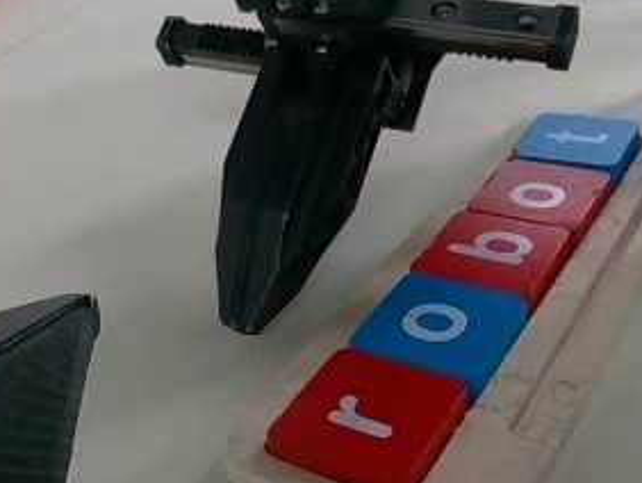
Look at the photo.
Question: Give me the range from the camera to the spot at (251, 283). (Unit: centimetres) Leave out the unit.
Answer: 20.5

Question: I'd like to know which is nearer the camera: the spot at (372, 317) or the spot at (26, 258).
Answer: spot at (372, 317)

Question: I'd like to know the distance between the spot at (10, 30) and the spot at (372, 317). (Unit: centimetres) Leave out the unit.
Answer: 34.0

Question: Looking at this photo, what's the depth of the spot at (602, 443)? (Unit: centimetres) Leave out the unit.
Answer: 17.9

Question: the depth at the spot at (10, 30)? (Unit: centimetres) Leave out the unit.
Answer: 46.5

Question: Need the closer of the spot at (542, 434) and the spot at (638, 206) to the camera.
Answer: spot at (542, 434)

